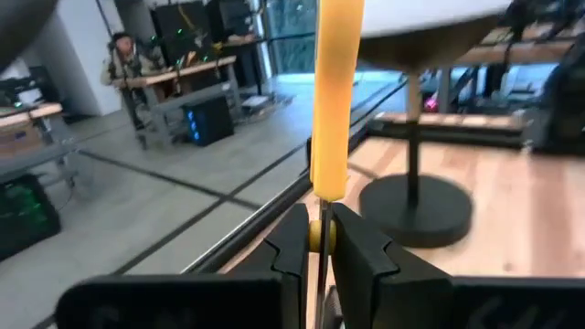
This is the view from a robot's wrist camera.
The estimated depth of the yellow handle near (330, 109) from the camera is 0.08 m.
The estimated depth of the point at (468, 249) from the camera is 0.35 m.
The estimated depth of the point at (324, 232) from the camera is 0.09 m.
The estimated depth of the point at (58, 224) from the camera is 2.25 m.
